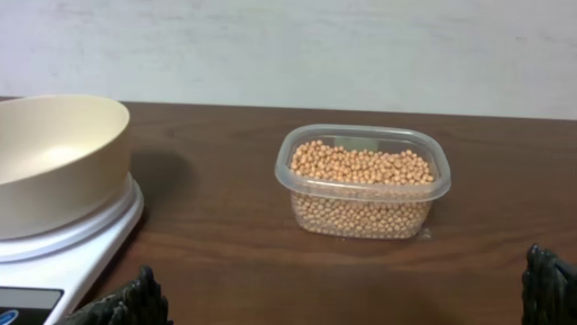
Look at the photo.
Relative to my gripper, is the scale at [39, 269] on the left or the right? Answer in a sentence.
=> That's left.
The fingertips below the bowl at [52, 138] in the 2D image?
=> Yes.
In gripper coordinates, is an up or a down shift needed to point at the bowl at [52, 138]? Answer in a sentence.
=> Move down.
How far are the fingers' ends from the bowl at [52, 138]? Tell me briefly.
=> About 0.398 metres.
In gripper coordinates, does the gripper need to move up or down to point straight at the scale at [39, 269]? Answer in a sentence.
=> Go down.
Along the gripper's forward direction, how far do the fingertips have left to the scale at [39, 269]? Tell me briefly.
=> About 0.146 metres.
